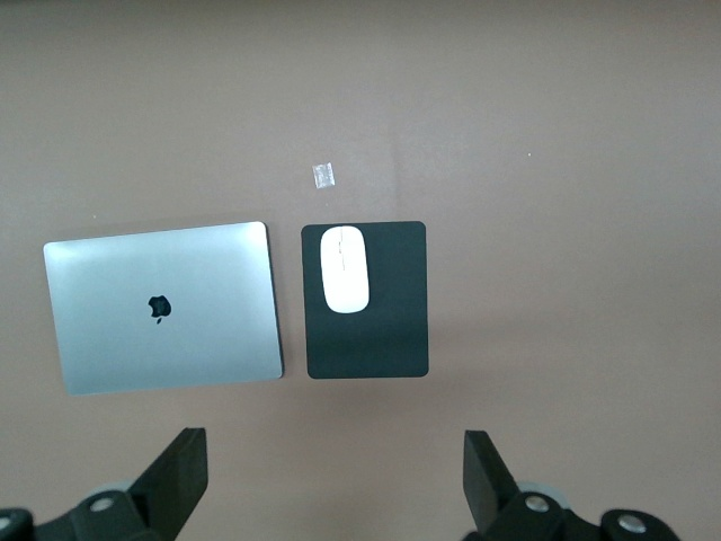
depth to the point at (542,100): 21.6 inches
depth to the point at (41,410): 24.2 inches
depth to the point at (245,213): 22.7 inches
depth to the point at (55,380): 24.0 inches
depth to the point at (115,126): 22.6 inches
